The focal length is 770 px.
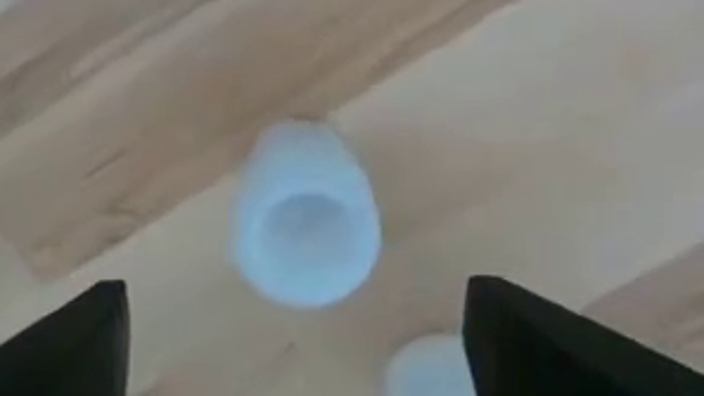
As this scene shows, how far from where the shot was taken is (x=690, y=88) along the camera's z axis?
0.733ft

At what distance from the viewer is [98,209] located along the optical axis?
21.5 centimetres

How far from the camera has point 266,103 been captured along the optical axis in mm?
212

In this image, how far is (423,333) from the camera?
0.234m

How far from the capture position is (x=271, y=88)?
0.211 metres

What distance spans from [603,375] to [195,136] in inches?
6.04

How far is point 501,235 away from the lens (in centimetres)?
22.9

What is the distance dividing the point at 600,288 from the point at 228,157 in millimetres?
113

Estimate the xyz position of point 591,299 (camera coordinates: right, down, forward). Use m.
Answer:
(0.067, 0.029, 0.236)

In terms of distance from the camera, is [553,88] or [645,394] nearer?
[645,394]

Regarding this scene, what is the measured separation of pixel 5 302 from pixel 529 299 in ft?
0.567

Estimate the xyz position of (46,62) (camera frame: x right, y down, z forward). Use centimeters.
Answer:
(-8.5, -3.8, 20.3)

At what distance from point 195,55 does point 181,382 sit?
9.9 cm

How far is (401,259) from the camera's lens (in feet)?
0.747

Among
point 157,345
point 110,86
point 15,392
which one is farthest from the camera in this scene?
point 157,345

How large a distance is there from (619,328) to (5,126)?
187 millimetres

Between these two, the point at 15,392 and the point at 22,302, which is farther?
the point at 22,302

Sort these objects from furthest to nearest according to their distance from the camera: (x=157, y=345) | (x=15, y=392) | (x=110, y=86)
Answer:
(x=157, y=345), (x=110, y=86), (x=15, y=392)

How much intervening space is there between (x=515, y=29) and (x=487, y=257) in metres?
0.064

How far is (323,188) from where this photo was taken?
0.159 metres

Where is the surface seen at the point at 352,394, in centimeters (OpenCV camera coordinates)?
(-0.1, 6.0, 23.7)

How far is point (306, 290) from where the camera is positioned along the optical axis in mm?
161
